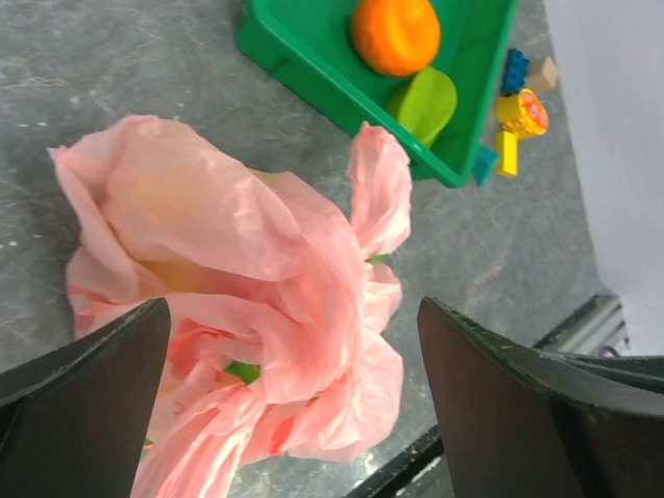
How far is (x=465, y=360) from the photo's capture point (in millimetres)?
110

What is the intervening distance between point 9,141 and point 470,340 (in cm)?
28.7

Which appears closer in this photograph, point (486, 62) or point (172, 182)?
point (172, 182)

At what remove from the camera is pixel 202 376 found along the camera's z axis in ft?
0.639

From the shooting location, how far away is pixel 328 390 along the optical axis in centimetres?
19.0

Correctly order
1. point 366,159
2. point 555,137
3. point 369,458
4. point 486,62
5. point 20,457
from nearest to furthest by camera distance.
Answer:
point 20,457, point 366,159, point 369,458, point 486,62, point 555,137

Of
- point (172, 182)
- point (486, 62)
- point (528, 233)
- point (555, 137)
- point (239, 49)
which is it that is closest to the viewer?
point (172, 182)

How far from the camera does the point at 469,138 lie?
43.4cm

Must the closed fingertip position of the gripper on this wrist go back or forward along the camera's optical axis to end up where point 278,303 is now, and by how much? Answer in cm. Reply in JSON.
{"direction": "forward", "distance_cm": 5.2}

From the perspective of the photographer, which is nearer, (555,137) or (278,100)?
(278,100)

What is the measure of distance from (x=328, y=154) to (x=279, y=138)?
52mm

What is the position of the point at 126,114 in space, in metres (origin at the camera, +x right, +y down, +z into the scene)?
(-0.143, -0.093, 0.300)

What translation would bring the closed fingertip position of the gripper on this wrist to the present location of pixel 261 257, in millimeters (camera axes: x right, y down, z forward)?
(-18, -15, 49)

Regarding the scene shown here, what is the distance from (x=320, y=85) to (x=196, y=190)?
18.9cm

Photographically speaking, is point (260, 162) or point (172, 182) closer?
point (172, 182)

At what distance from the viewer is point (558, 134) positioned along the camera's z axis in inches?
25.91

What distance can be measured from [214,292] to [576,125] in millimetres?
664

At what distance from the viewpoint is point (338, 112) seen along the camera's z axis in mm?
384

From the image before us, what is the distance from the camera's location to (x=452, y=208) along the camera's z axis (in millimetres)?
508

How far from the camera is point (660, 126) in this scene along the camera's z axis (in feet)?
2.045

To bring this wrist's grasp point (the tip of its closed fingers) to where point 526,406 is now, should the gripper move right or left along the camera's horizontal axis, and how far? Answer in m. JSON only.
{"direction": "right", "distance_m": 0.048}

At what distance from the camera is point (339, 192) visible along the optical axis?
1.353 feet

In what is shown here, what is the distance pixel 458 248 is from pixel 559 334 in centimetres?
24.5

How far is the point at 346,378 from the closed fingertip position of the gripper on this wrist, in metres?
0.059

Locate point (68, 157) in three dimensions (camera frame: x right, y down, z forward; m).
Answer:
(-0.137, -0.048, 0.223)

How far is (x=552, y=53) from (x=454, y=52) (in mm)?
232

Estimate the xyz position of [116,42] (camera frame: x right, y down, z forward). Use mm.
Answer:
(-149, -143, 299)
